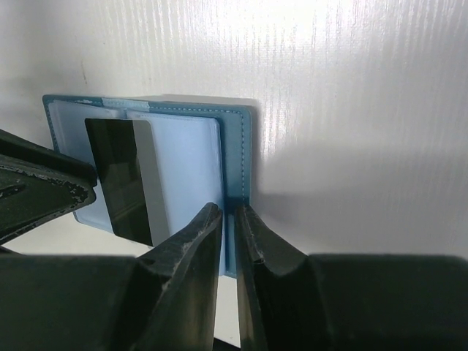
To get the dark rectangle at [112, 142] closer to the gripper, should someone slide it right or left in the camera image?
Right
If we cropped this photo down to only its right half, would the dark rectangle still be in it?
No
